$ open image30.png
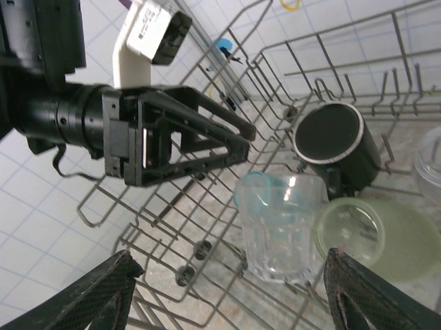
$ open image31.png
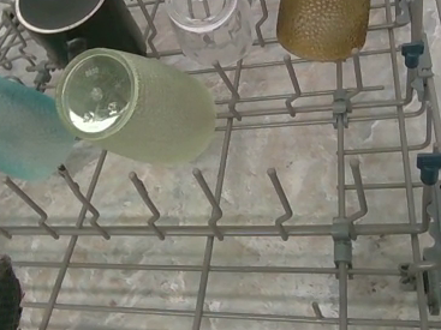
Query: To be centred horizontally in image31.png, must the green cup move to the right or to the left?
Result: Right
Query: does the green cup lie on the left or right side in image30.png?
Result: Right
